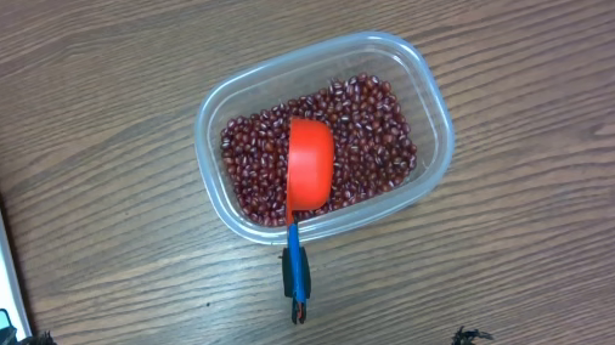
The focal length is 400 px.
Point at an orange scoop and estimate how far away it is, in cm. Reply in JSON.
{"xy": [310, 153], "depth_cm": 25.0}
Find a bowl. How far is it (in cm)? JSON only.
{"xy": [288, 77], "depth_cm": 27.2}
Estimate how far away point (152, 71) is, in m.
0.344
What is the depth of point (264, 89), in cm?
27.6
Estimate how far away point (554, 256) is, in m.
0.302
